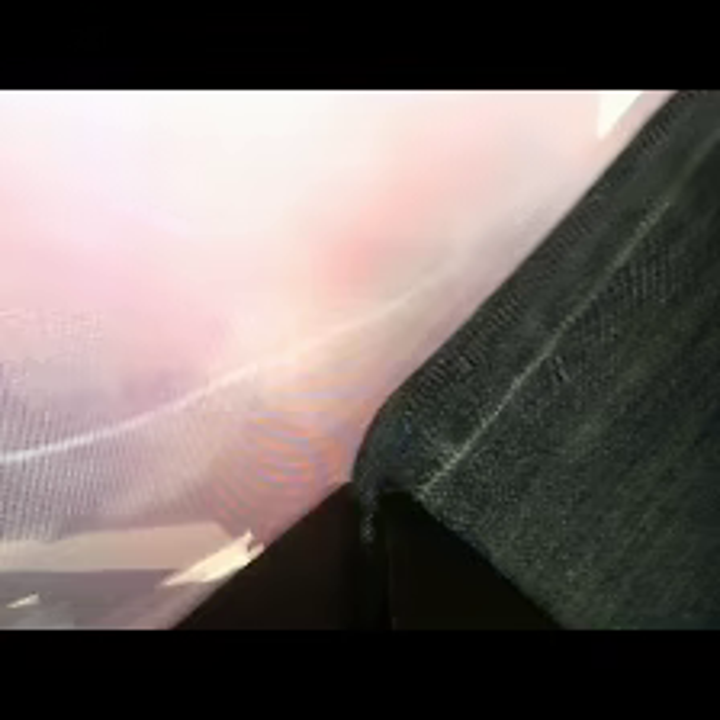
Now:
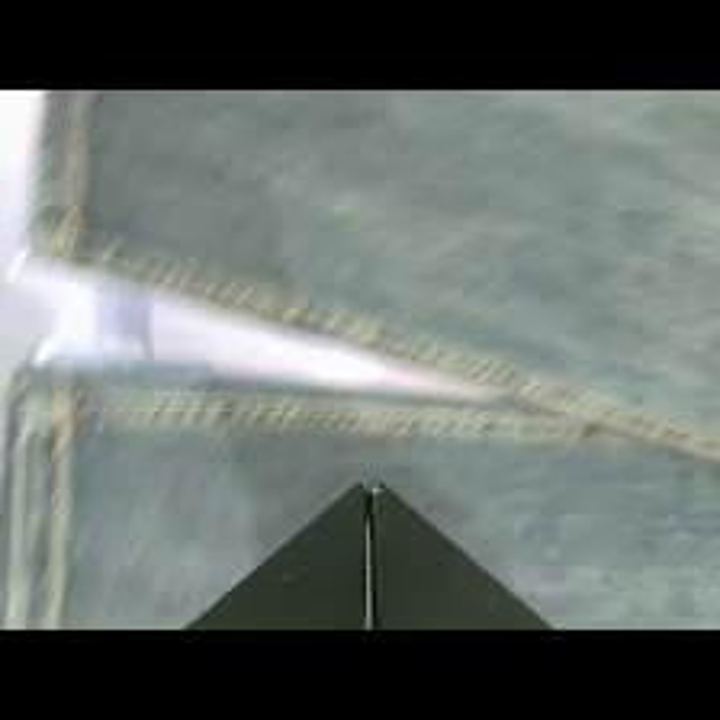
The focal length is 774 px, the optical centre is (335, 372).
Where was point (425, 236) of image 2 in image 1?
out of view
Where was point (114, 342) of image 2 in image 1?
out of view
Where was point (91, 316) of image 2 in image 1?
out of view
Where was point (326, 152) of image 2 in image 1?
out of view
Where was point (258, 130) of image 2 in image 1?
out of view
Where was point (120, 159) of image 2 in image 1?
out of view
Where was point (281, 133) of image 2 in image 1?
out of view
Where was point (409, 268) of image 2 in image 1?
out of view
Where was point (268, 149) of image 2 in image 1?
out of view
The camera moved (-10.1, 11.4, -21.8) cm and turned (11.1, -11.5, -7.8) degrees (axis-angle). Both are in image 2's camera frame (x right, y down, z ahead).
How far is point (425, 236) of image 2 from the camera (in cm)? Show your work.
Same point in image 1: out of view, so can't triangulate
Estimated depth ~ 34.8 cm
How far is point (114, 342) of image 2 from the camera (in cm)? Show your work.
Same point in image 1: out of view, so can't triangulate
Estimated depth ~ 31.6 cm
